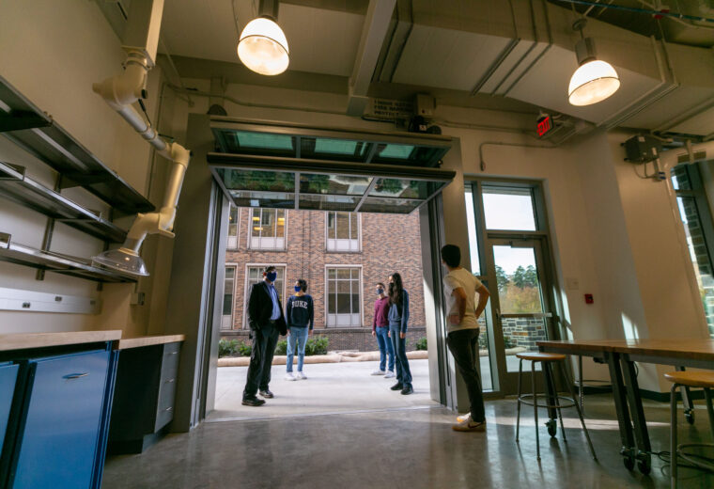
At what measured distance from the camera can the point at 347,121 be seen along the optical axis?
4.18 meters

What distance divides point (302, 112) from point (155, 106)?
1.60 meters

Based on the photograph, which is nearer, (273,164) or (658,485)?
(658,485)

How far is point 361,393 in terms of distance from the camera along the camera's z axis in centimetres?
437

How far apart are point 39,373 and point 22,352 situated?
101 mm

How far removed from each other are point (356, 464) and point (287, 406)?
1714 millimetres

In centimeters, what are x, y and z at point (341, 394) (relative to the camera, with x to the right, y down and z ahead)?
(-20, 198, 432)

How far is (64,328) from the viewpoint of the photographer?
2.32 m

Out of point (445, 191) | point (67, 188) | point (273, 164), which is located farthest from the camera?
point (445, 191)

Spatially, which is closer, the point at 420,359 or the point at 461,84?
the point at 461,84

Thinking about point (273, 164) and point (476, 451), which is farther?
point (273, 164)

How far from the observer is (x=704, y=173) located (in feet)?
15.5

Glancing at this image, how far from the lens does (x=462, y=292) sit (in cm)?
283

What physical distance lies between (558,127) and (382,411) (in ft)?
14.0

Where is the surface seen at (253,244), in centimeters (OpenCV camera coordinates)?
(-392, 2, 1234)

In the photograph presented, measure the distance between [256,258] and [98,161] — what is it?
34.0 feet

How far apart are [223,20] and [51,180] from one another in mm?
2190

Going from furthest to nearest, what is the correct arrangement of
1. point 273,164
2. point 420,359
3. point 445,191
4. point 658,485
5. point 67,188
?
point 420,359 > point 445,191 > point 273,164 > point 67,188 > point 658,485

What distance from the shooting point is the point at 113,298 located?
9.15ft

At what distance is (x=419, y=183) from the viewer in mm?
3695

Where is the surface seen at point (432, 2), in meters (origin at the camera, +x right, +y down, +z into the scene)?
(0.72, -2.31, 3.12)

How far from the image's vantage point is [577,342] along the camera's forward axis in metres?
2.50

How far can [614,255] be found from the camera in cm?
430
